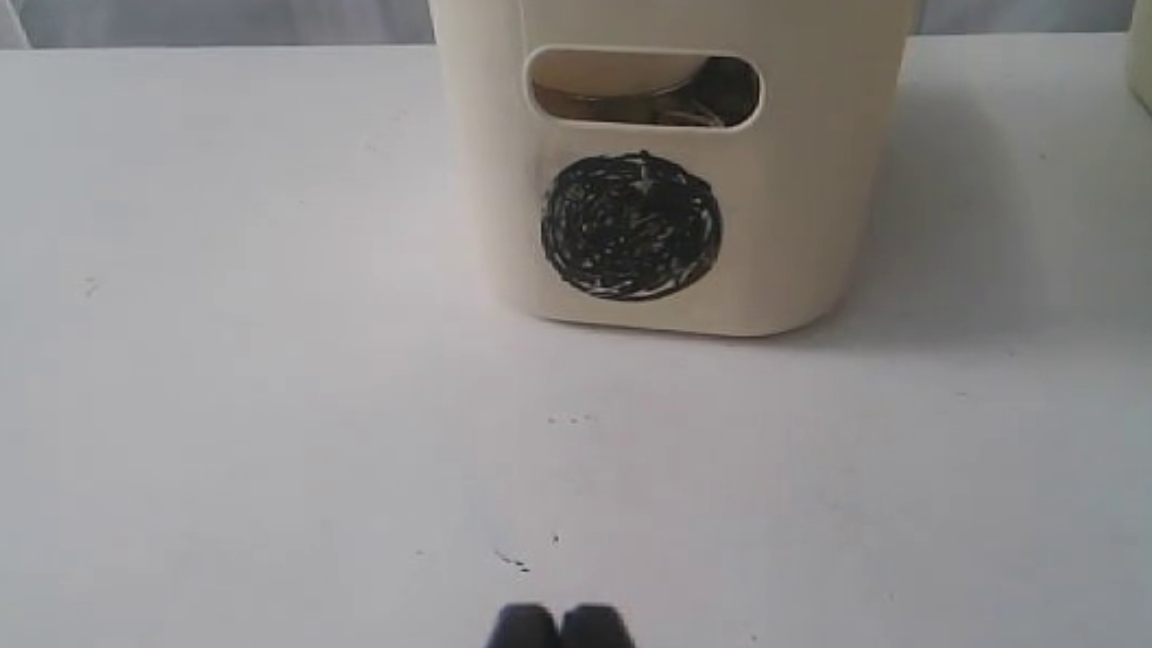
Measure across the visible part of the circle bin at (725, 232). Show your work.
Actual span ≈ 15.1 cm
Opposite edges: (454, 128), (884, 128)
Span in the image = 884 - 454 = 430 px
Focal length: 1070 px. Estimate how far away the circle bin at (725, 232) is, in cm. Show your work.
Distance = focal length · actual span / span in the image = 1070 · 15.1 / 430 = 37.6 cm
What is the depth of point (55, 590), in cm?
33.4
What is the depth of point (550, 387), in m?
0.40
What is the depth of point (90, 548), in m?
0.35
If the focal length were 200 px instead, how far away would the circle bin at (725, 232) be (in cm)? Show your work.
Distance = focal length · actual span / span in the image = 200 · 15.1 / 430 = 7.0 cm
